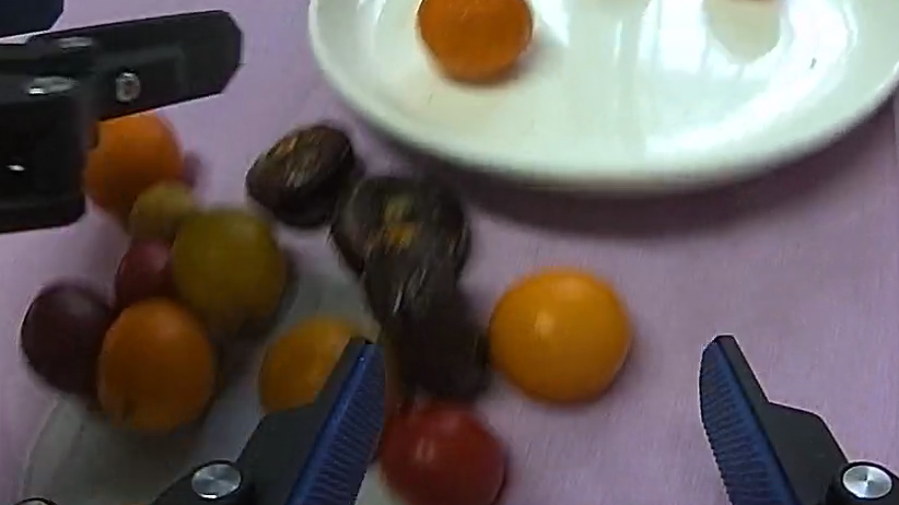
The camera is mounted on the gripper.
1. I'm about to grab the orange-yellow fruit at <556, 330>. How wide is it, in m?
around 0.036 meters
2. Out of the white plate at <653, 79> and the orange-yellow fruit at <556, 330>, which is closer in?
the orange-yellow fruit
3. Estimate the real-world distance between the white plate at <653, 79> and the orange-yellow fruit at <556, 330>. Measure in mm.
around 130 millimeters
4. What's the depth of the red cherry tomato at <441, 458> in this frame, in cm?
around 14.3 centimeters
